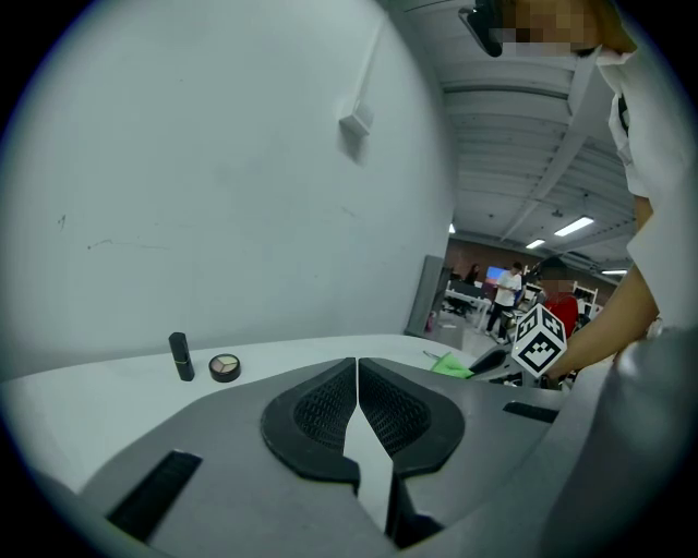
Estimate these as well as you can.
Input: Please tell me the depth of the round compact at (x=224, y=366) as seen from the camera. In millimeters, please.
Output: 193 millimeters.
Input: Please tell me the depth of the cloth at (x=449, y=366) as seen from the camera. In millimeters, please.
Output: 294 millimeters.
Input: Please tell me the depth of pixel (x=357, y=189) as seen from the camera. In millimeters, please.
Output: 455 millimeters.
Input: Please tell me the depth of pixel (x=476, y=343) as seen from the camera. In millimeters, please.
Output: 2152 millimeters.
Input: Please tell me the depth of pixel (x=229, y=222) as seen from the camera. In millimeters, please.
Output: 239 millimeters.
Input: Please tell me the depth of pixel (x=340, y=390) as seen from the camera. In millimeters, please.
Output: 81 millimeters.
